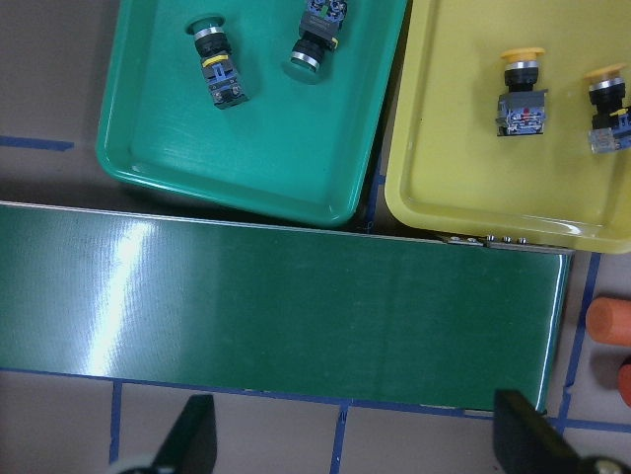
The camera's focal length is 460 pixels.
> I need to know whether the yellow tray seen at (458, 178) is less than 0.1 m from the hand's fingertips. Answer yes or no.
no
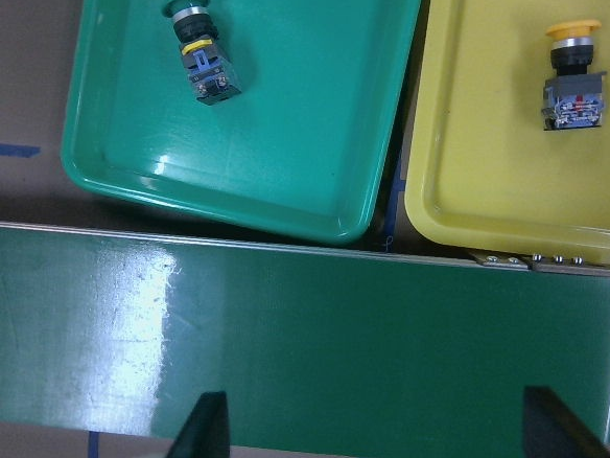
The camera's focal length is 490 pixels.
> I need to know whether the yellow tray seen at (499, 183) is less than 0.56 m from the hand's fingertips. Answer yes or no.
yes
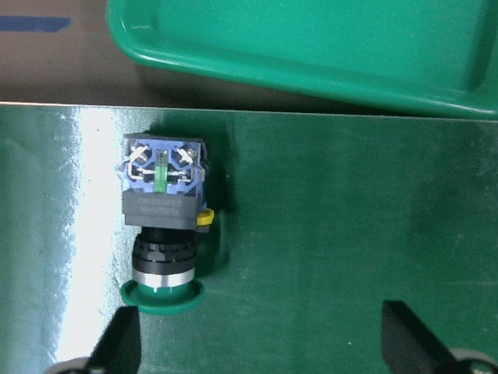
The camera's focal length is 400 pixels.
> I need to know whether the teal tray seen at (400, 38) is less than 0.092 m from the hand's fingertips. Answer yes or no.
no
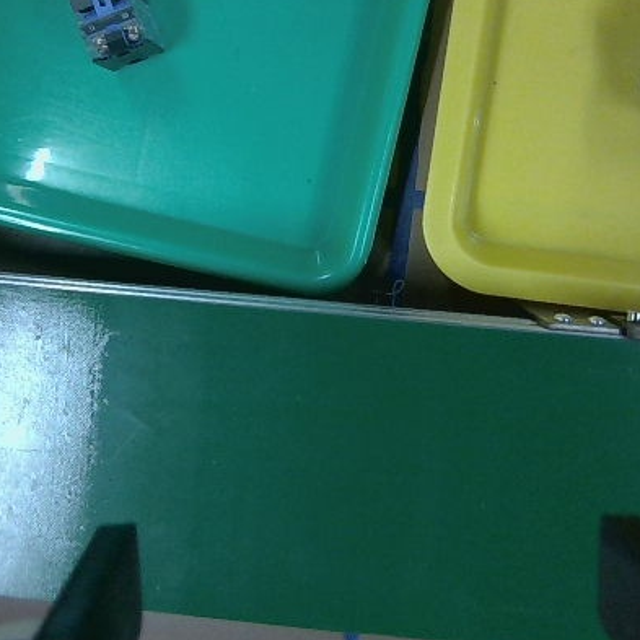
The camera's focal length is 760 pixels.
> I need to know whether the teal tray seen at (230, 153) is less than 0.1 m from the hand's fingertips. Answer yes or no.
no
